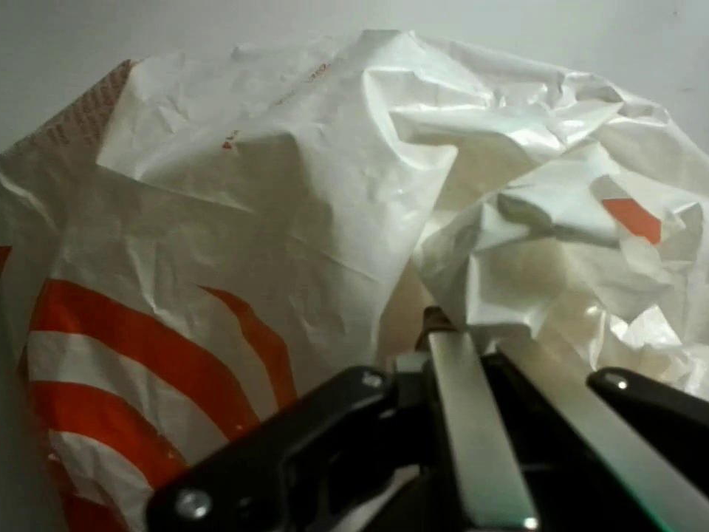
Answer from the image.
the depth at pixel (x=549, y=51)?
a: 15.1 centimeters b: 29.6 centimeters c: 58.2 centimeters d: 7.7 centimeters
b

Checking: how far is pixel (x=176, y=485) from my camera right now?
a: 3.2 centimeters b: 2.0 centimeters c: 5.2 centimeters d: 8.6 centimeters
d

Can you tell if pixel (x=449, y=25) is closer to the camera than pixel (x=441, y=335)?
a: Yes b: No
b

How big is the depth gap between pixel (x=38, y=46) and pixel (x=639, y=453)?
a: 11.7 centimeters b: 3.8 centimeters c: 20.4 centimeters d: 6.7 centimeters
c

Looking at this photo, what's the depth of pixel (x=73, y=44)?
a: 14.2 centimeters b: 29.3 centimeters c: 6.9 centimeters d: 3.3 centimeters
b

